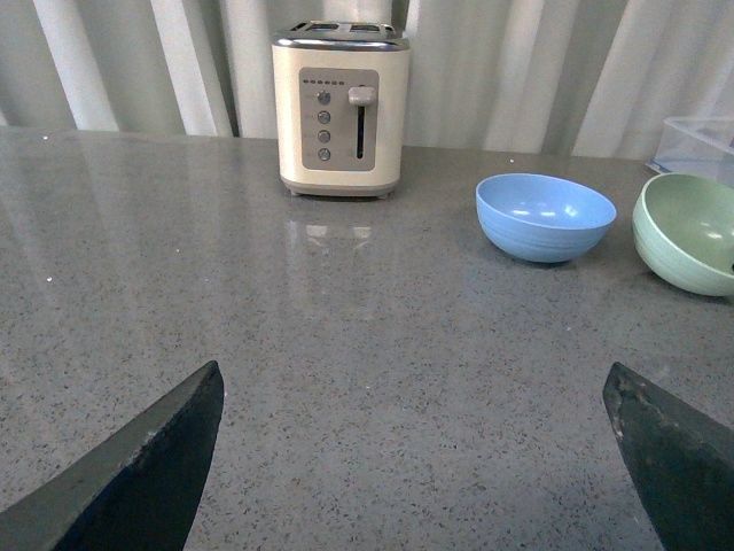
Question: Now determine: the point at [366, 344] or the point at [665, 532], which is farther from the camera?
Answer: The point at [366, 344].

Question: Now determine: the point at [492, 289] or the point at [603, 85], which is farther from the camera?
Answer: The point at [603, 85].

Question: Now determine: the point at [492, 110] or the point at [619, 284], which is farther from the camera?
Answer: The point at [492, 110].

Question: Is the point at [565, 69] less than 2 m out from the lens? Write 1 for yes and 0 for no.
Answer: 1

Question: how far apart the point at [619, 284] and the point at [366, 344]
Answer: Approx. 0.258 m.

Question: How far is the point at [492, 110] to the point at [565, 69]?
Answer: Approx. 0.123 m.

